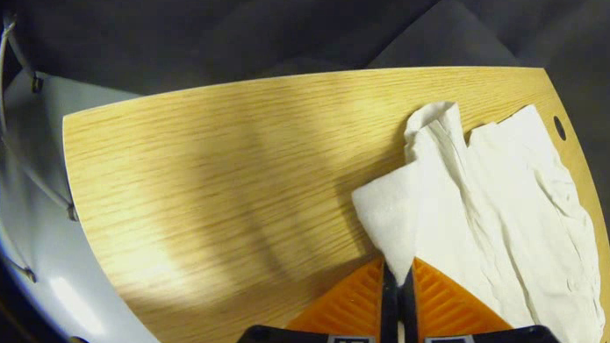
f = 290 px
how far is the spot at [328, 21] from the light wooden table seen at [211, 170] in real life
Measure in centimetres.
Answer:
It comes to 50.5cm.
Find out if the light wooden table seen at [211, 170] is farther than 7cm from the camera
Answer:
yes
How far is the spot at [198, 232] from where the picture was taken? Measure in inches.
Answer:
Roughly 5.0in from the viewpoint.
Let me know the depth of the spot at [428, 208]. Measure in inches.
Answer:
Somewhere near 6.5in.
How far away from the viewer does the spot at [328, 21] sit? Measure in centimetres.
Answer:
Roughly 49.8cm.
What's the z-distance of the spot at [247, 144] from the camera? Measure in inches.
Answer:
It's roughly 5.8in from the lens.
